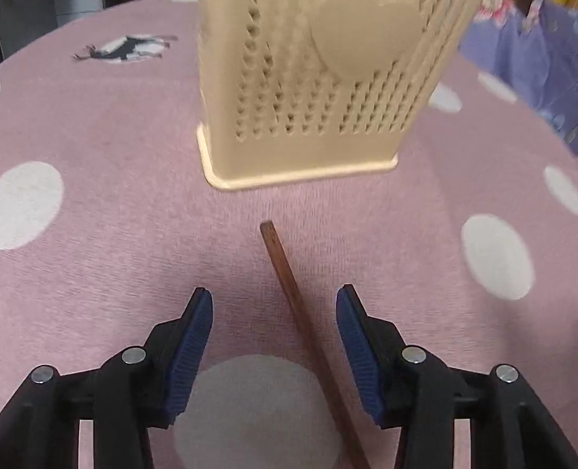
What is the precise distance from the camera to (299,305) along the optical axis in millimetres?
154

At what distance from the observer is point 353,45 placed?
0.124 metres

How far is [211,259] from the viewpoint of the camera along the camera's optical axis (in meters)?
0.159

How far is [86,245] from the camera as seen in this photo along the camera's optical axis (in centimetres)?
14.8

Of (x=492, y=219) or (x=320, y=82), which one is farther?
(x=492, y=219)

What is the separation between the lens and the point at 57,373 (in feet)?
0.223

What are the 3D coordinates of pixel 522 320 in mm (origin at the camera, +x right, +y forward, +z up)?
(152, 167, -59)

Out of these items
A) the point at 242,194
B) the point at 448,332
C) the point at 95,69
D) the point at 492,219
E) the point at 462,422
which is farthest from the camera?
the point at 95,69

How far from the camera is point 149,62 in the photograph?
0.826 feet

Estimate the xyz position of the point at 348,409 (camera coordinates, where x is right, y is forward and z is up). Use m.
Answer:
(0.027, 0.129, -0.078)

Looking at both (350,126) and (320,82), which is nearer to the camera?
(320,82)

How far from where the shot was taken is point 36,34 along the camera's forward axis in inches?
20.70

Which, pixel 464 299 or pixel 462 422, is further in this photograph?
pixel 464 299

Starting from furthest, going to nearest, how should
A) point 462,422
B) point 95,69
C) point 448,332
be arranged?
point 95,69 > point 448,332 > point 462,422

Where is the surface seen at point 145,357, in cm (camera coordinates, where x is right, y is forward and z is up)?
(-3.8, 7.8, -3.4)

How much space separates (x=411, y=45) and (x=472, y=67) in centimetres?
39.3

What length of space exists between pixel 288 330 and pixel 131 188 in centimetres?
11.9

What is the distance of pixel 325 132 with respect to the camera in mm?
170

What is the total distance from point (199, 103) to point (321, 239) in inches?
5.60

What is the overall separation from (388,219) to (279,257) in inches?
2.94

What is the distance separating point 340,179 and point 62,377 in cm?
18.3

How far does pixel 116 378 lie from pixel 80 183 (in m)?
0.147

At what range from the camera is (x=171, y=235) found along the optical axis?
16.2 cm
